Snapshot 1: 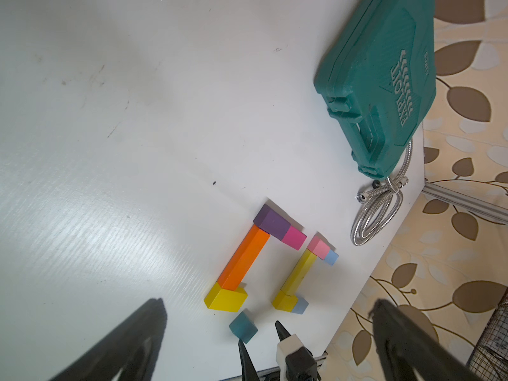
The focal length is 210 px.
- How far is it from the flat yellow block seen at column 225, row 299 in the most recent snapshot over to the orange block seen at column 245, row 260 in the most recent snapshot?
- approx 5.7cm
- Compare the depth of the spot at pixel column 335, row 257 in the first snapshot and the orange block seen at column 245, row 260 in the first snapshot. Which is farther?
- I'd go with the spot at pixel column 335, row 257 in the first snapshot.
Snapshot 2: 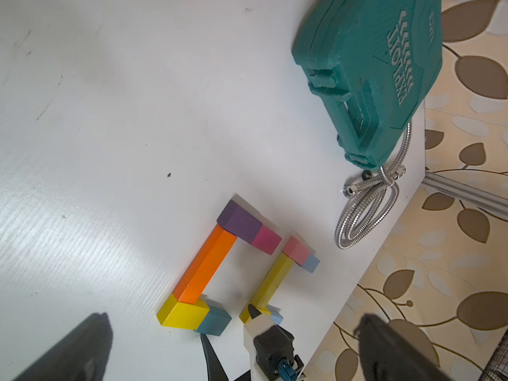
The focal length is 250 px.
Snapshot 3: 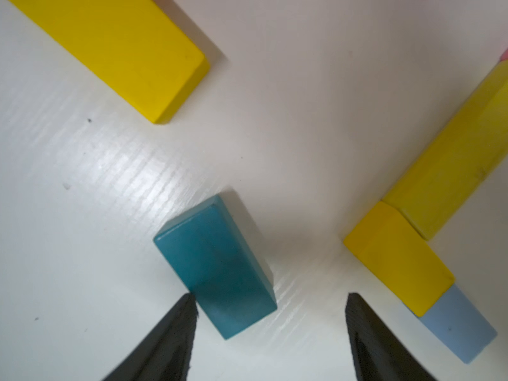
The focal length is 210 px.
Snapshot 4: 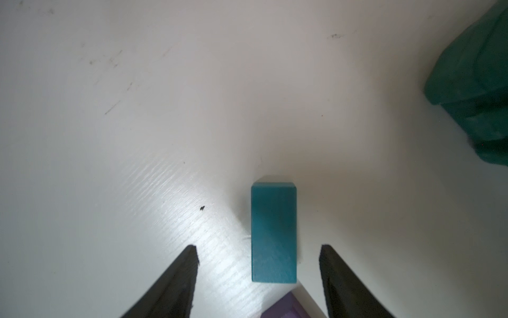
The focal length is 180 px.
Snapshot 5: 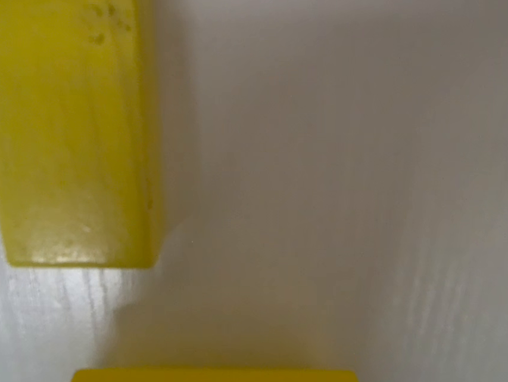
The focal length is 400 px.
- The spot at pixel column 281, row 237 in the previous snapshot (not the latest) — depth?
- 10.9cm.
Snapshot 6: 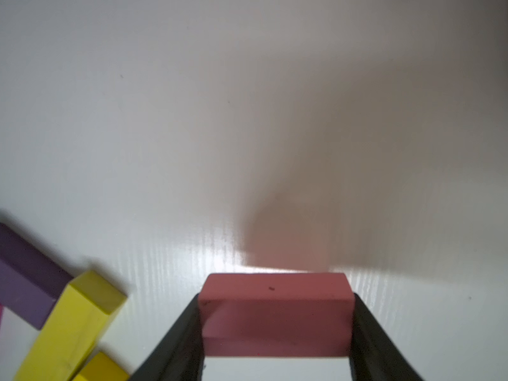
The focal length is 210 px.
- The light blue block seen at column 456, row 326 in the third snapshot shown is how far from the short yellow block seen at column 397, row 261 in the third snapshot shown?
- I get 6.9cm.
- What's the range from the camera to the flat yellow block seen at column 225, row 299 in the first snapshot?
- Around 29.6cm.
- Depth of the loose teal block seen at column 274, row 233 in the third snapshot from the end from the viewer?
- 10.9cm.
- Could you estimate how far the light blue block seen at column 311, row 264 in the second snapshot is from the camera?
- The light blue block seen at column 311, row 264 in the second snapshot sits about 47.3cm away.
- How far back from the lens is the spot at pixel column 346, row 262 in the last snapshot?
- That's 11.0cm.
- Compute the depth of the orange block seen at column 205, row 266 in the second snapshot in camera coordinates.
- Approximately 28.2cm.
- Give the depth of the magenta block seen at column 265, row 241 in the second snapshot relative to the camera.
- 34.3cm, roughly.
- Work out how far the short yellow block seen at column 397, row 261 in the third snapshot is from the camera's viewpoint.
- Roughly 10.6cm.
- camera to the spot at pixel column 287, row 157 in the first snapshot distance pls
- Depth: 28.6cm.
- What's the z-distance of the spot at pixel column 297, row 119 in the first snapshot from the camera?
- Estimated at 27.1cm.
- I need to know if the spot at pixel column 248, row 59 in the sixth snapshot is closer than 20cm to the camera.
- Yes.
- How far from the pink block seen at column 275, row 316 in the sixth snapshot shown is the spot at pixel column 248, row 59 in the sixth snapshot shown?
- It comes to 10.5cm.
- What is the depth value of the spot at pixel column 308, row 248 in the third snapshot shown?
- Close to 11.6cm.
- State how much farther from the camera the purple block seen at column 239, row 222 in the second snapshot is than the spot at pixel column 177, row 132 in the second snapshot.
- The purple block seen at column 239, row 222 in the second snapshot is 8.0cm farther back.
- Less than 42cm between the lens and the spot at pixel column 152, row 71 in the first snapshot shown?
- Yes.
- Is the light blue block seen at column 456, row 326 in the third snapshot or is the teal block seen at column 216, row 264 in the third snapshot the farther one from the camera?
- Farther: the light blue block
